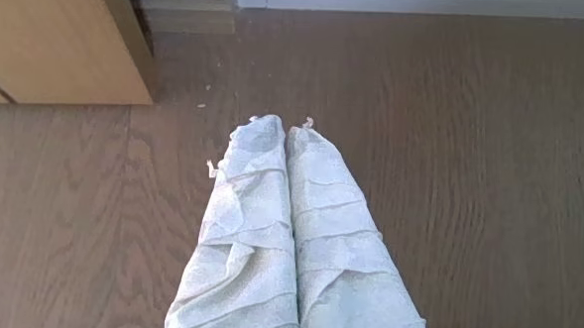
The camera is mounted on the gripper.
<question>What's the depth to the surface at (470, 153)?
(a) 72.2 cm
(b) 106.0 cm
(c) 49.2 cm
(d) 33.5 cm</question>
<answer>(a)</answer>
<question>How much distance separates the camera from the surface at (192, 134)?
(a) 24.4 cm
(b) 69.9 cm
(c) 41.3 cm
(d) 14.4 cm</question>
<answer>(b)</answer>
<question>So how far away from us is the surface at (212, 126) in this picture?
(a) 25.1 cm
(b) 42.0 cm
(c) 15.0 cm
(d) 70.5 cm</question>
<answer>(d)</answer>
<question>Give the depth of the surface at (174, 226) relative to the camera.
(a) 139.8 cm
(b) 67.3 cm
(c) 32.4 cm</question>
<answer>(b)</answer>
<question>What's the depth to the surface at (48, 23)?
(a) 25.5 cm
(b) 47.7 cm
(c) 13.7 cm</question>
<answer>(b)</answer>
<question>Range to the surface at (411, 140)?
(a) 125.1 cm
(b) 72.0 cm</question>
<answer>(b)</answer>
